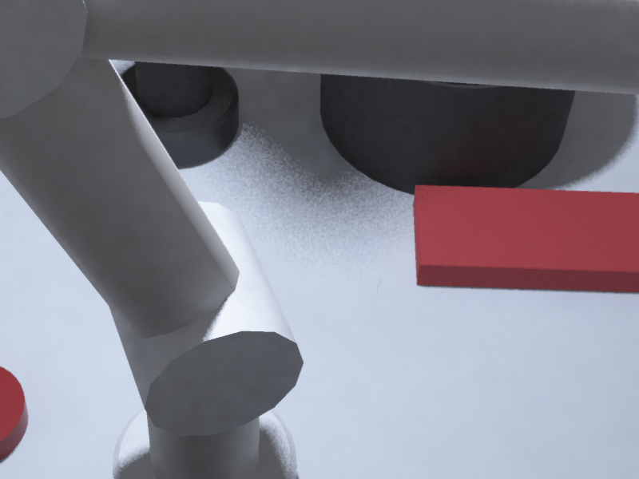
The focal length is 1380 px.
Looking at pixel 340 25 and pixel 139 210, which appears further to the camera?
pixel 139 210

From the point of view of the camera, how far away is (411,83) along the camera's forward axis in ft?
3.11

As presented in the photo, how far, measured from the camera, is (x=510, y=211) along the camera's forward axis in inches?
39.08

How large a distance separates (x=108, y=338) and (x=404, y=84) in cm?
26.7

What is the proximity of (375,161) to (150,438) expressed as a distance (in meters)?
0.32

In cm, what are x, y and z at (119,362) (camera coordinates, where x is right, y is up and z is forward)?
(-13.3, -8.2, 92.0)

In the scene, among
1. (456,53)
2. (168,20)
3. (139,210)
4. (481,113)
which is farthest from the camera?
(481,113)

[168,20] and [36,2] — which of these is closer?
[36,2]

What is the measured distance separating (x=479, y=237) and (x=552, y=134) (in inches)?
4.32

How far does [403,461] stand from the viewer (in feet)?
2.88

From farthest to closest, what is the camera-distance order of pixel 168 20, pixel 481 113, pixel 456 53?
1. pixel 481 113
2. pixel 456 53
3. pixel 168 20

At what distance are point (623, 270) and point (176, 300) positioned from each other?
0.41m

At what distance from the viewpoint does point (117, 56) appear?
1.764 ft

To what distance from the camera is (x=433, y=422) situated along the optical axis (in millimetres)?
898

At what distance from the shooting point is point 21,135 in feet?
1.81

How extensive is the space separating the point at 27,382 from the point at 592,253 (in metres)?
0.40

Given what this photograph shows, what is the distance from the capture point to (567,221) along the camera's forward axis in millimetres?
988

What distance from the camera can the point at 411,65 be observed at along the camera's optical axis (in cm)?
57.1

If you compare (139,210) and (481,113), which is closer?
(139,210)

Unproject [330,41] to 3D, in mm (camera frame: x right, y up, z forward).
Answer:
(4, 79, 548)

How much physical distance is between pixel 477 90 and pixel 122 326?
0.34m

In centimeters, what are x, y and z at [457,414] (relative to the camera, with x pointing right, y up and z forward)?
(9.0, -11.5, 90.3)

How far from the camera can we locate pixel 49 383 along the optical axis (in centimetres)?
90.7
